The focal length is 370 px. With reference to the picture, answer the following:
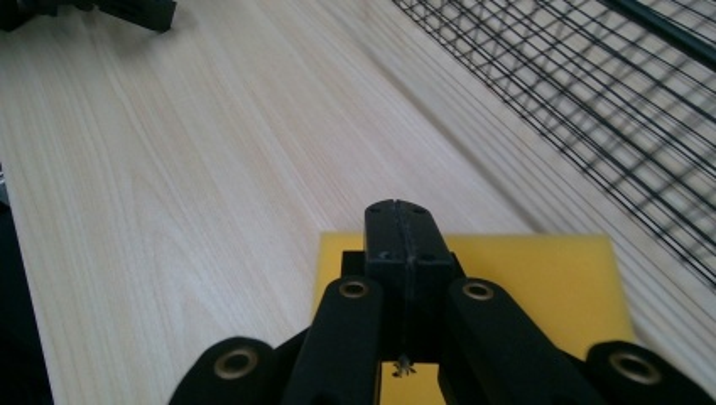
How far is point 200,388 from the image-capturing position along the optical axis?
5.1 centimetres

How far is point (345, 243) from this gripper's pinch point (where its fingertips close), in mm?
62

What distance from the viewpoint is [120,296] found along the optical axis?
0.179m

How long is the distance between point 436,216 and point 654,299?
9.2 cm

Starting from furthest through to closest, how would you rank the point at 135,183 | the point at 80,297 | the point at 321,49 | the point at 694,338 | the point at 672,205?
the point at 321,49, the point at 135,183, the point at 80,297, the point at 672,205, the point at 694,338

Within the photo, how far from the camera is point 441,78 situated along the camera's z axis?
0.670ft

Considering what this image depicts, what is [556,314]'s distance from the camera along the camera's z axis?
146mm

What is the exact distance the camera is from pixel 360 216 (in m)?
0.178

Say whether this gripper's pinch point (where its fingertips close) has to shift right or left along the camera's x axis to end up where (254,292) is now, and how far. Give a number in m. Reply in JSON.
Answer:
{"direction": "left", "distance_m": 0.057}

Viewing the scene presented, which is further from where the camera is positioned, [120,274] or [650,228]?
[120,274]

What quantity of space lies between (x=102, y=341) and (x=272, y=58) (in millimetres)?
179

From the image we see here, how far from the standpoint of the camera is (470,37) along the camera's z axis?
212 mm

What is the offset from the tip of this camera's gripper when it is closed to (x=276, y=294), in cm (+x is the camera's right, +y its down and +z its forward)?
(-4.6, 3.6, 5.6)

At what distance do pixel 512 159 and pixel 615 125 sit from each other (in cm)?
5.3

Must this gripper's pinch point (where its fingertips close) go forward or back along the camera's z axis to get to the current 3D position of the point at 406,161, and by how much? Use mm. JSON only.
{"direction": "forward", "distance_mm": 74}

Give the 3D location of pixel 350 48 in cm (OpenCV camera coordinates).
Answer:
(-0.4, -9.4, 22.3)

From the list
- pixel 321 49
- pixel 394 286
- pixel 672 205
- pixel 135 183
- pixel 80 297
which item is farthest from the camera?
pixel 321 49

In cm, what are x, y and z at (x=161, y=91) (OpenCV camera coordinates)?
(-12.4, -7.0, 23.0)

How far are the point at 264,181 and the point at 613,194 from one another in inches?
6.59

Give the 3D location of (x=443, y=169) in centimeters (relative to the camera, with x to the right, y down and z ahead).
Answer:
(4.3, -1.6, 18.2)

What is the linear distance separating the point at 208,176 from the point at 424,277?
0.523 feet

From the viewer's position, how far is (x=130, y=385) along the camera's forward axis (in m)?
0.161

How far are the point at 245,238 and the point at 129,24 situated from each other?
7.82 inches

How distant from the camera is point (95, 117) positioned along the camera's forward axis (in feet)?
0.752

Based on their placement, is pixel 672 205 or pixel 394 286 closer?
pixel 394 286

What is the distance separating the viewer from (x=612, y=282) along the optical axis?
0.147 m
